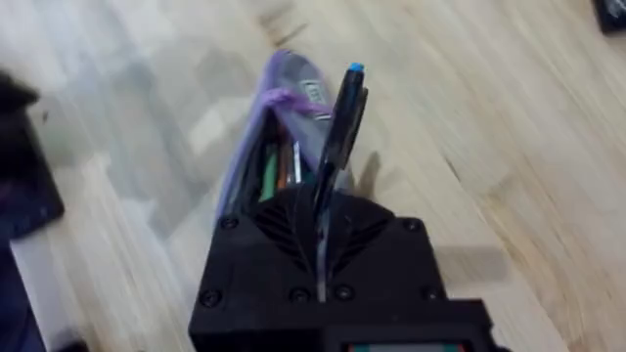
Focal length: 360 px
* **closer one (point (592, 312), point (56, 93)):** point (592, 312)
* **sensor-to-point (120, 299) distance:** 36.3 cm
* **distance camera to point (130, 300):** 36.2 cm
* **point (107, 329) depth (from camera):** 35.9 cm
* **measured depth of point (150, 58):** 41.0 cm
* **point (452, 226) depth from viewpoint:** 34.3 cm
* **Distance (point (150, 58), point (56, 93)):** 11.8 cm
